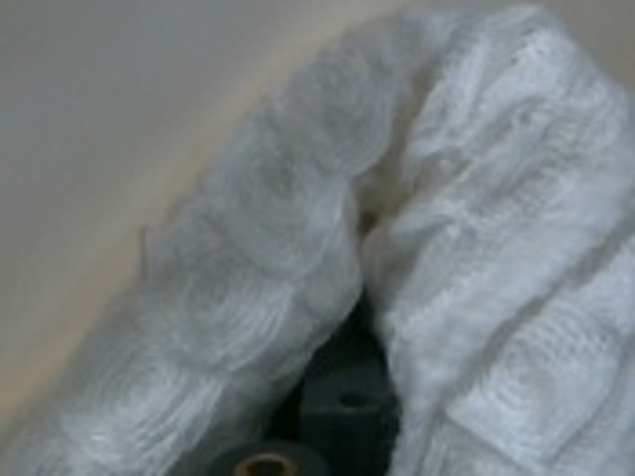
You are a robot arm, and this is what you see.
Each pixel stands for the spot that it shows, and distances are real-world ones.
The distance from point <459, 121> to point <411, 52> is 0.9 centimeters.
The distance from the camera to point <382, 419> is 7.6 centimeters.
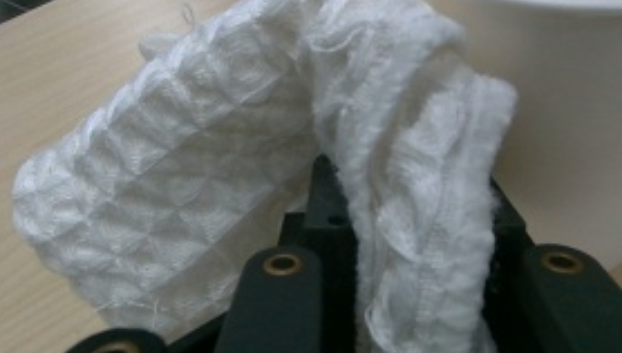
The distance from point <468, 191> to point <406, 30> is 2.7 centimeters.
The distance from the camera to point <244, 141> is 9.8 centimeters.
